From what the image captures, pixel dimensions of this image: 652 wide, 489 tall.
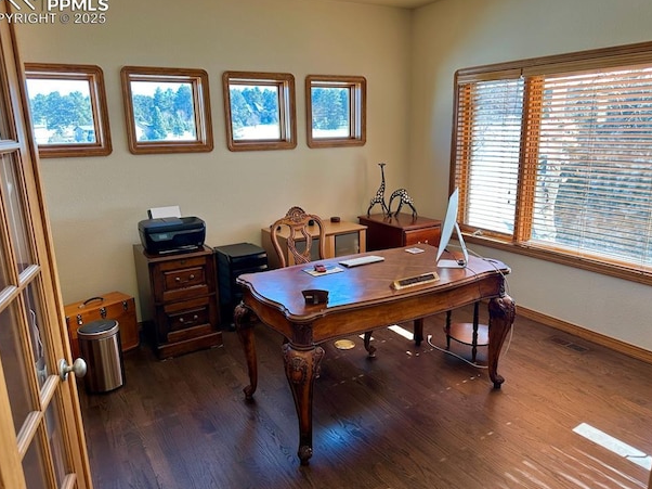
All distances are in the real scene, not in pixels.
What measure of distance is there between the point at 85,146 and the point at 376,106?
2.69 metres

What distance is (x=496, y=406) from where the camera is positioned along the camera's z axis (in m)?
2.67

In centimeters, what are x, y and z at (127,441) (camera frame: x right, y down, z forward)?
(-106, 105, 243)

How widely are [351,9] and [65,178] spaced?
2.89 metres

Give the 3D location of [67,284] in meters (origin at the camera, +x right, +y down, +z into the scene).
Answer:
(-1.95, 0.30, 3.44)

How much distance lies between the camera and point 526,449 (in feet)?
7.54

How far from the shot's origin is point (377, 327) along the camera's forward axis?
7.53ft

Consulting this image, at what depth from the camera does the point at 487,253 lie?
4.26 metres

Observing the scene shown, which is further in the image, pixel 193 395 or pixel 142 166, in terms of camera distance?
pixel 142 166

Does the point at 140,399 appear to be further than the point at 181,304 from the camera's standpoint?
No

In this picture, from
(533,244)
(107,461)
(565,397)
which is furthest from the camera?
(533,244)

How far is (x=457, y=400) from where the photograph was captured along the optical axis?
8.96 ft

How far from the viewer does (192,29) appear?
358cm

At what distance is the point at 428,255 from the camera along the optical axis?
303 cm

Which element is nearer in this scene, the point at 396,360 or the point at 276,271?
the point at 276,271

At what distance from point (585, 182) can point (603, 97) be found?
60cm

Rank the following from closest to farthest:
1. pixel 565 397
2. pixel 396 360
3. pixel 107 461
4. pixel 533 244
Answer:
pixel 107 461, pixel 565 397, pixel 396 360, pixel 533 244

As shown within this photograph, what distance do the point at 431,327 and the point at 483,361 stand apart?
0.65m

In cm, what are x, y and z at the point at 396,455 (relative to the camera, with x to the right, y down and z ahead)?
(35, 105, 228)

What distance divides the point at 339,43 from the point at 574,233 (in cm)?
261

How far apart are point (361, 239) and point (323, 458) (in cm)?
229

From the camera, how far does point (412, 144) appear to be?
4.90 meters

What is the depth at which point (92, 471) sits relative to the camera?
2231mm
